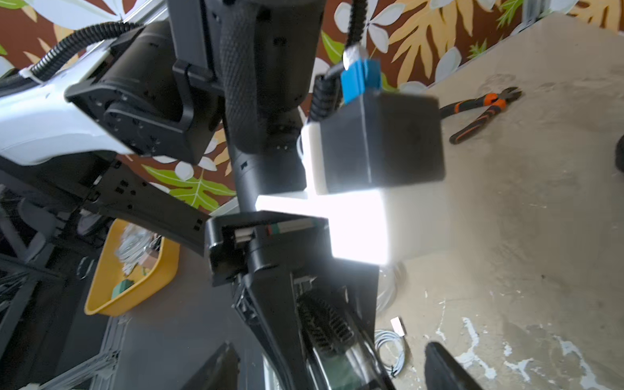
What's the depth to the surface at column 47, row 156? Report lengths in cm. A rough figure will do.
26 centimeters
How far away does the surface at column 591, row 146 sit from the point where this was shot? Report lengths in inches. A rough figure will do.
16 inches
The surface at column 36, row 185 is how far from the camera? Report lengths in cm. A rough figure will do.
31 centimeters
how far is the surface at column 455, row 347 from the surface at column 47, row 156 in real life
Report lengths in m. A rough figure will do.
0.50 meters
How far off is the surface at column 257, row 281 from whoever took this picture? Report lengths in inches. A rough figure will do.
5 inches
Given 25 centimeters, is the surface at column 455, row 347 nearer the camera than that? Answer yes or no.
No
